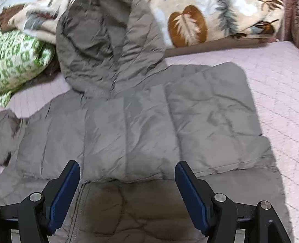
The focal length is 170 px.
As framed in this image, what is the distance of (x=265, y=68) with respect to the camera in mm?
333

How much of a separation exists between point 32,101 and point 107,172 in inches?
18.28

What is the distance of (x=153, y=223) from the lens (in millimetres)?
162

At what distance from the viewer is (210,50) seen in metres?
0.437

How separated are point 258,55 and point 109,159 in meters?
0.454

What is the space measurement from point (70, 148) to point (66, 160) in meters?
0.021

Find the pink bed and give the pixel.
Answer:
(295,99)

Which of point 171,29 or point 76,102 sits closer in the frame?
point 76,102

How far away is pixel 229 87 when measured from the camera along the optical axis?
0.235 metres

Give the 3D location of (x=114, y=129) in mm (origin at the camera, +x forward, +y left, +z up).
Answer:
(253, 53, -12)

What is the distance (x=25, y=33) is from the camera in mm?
390

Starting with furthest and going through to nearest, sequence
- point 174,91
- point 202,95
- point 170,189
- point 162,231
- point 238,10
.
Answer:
point 238,10 → point 174,91 → point 202,95 → point 170,189 → point 162,231

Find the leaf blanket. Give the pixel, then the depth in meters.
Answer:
(212, 2), 0.342 meters

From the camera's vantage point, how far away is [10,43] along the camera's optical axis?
39.7 cm

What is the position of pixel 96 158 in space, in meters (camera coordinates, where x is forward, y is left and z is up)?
(0.221, 0.072, -0.052)

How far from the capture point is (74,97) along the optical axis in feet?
1.224

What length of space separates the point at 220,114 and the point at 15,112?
2.071ft

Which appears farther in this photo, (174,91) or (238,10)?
(238,10)

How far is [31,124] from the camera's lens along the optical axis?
27.9 centimetres
